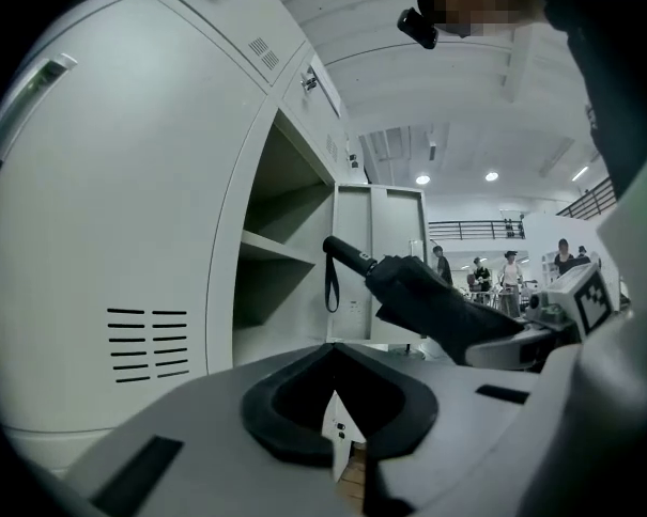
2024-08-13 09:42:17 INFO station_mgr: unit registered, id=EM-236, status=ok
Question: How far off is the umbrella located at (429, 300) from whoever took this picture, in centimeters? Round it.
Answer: 16 cm

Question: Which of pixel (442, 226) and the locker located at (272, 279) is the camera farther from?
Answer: pixel (442, 226)

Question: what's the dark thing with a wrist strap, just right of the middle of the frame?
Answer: a folded black umbrella

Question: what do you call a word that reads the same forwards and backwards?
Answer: a palindrome

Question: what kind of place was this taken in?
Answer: A large indoor space with a high white ceiling, a railed upper level and people in the background.

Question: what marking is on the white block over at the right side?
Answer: a black and white square marker pattern

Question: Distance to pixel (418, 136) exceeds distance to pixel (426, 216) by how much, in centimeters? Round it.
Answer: 296 cm

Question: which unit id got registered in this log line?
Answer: EM-236

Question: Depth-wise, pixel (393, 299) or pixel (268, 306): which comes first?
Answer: pixel (393, 299)

